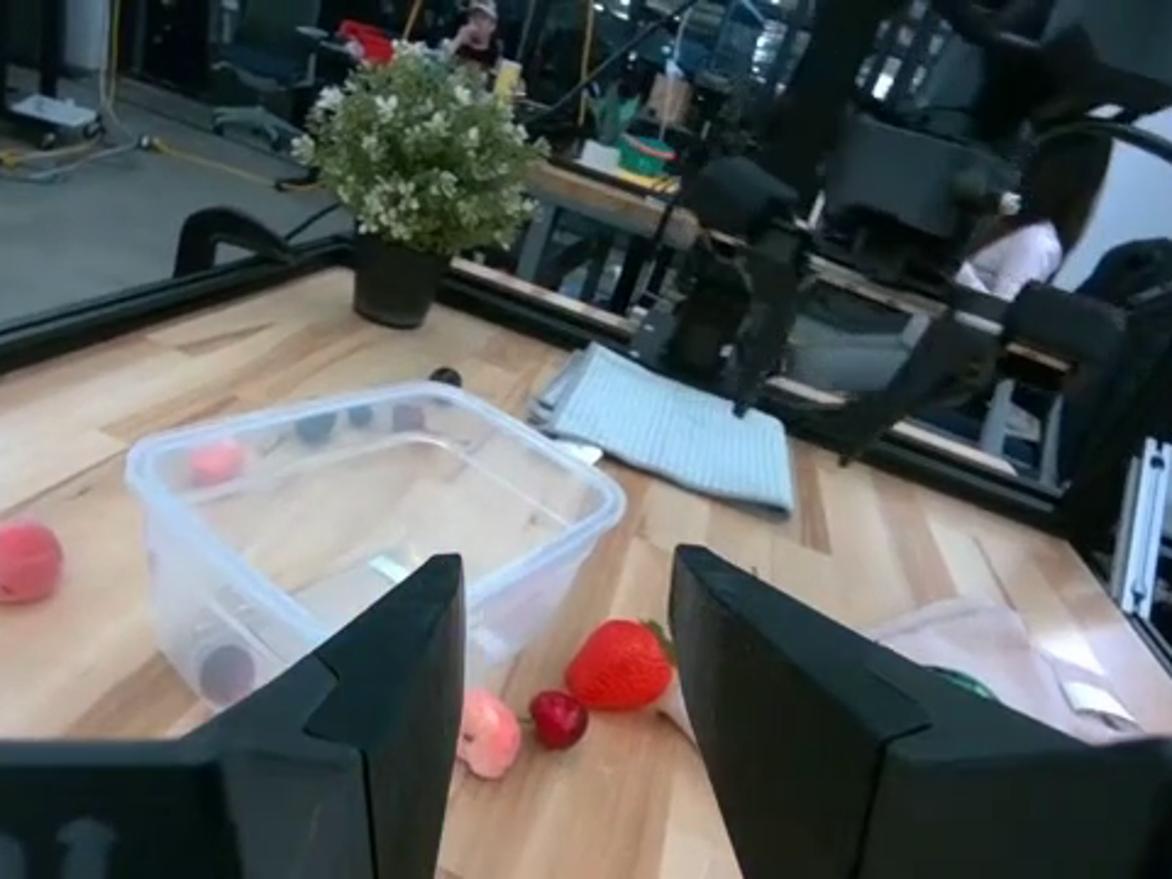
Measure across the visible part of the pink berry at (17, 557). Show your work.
Actual size ≈ 3.0 cm
Edge pixels: (17, 521), (17, 601)
Apparent size = 601 - 521 = 80 px
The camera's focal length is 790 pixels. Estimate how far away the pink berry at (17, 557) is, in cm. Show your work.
Distance from the camera = focal length · actual size / apparent size = 790 · 3.0 / 80 = 29.6 cm
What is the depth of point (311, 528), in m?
0.353
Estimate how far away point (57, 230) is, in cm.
298.4
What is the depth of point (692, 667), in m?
0.096
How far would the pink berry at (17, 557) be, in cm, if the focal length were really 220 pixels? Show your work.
Distance from the camera = focal length · actual size / apparent size = 220 · 3.0 / 80 = 8.2 cm
